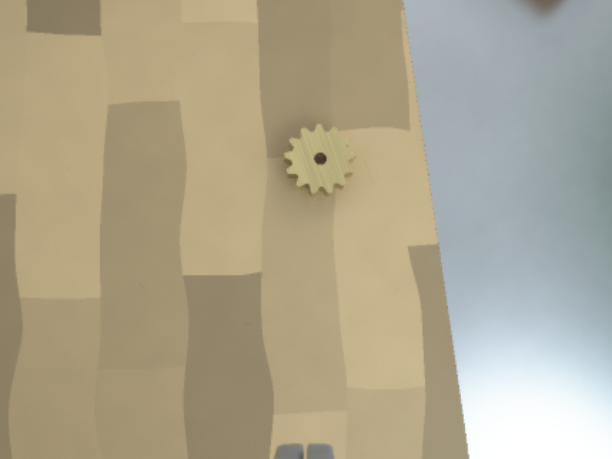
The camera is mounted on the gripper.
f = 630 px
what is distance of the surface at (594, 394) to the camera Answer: approximately 29.6 cm
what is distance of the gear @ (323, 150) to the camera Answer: approximately 29.4 cm
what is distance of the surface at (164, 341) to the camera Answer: approximately 28.8 cm
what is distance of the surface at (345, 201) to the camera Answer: approximately 30.1 cm
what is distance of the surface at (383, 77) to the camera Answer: approximately 31.1 cm
